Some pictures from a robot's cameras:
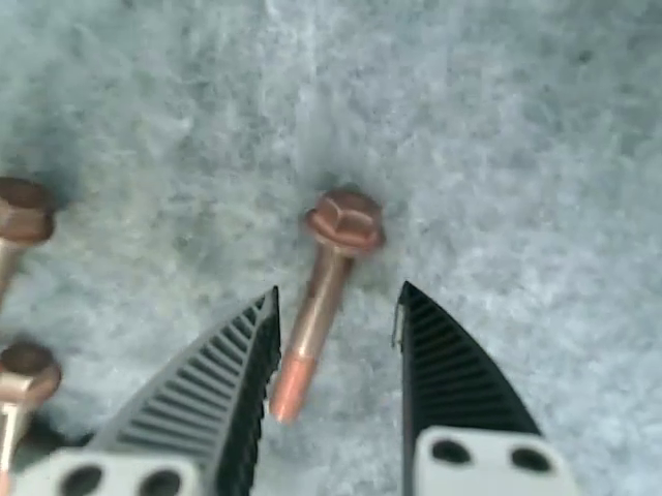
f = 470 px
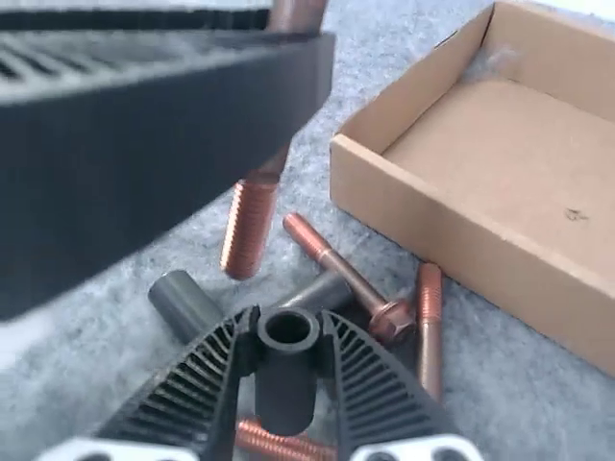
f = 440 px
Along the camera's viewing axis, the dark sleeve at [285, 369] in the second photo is twelve centimetres out.
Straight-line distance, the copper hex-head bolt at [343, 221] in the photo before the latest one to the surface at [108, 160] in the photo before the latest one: six centimetres.
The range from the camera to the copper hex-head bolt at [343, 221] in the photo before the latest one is eleven centimetres.
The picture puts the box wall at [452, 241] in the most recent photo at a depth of seventeen centimetres.
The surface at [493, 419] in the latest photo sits fifteen centimetres from the camera.
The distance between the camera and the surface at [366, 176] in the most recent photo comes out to seventeen centimetres.
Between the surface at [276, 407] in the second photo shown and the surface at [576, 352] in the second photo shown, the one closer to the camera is the surface at [276, 407] in the second photo shown.
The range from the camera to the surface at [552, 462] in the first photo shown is seven centimetres.
